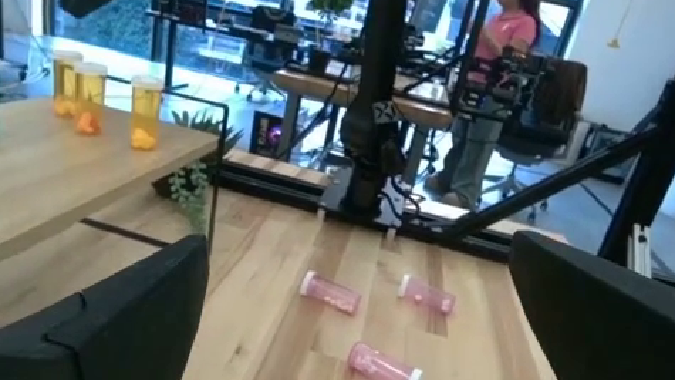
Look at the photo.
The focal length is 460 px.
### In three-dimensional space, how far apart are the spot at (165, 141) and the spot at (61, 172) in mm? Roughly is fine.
115 mm.

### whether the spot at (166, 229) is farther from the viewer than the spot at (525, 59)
No.

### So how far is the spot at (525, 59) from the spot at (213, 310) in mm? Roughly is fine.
1960 mm.

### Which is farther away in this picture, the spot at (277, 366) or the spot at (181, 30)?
The spot at (181, 30).

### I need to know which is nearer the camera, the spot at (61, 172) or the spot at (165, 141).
The spot at (61, 172).

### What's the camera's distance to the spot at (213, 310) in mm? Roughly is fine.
444 mm.

